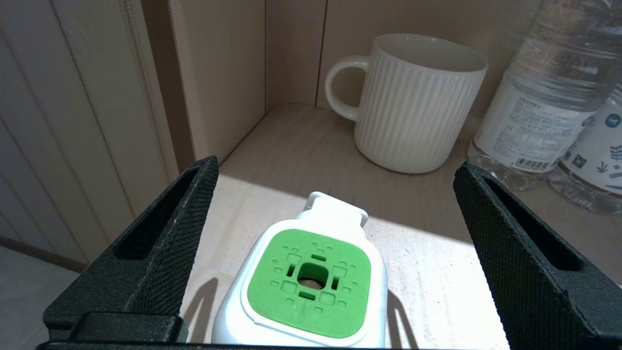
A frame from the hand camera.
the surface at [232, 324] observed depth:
8.7 centimeters.
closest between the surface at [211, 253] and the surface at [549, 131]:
The surface at [211, 253].
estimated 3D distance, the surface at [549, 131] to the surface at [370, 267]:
22.4 centimeters.
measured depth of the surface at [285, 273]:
9.8 centimeters.
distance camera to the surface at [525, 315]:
7.9 centimeters.
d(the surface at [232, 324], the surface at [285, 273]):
2.1 centimeters.
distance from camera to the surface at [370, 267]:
10.3 centimeters.
